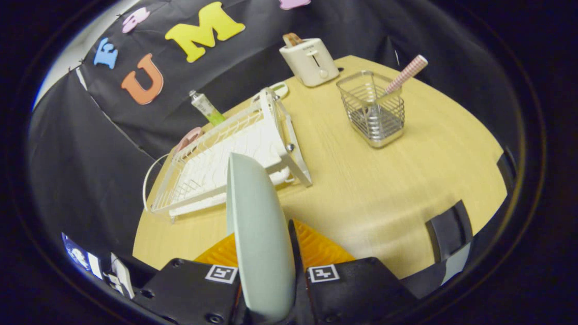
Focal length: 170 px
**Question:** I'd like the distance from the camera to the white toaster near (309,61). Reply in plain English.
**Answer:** Estimated at 0.398 m.

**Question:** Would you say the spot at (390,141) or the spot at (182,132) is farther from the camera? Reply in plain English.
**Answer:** The farther one is the spot at (182,132).

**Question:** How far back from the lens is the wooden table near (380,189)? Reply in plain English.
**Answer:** 0.197 m, roughly.

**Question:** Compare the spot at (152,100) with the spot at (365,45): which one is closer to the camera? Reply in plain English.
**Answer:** The spot at (365,45).

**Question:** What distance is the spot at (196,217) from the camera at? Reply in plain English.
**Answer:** Approximately 0.327 m.

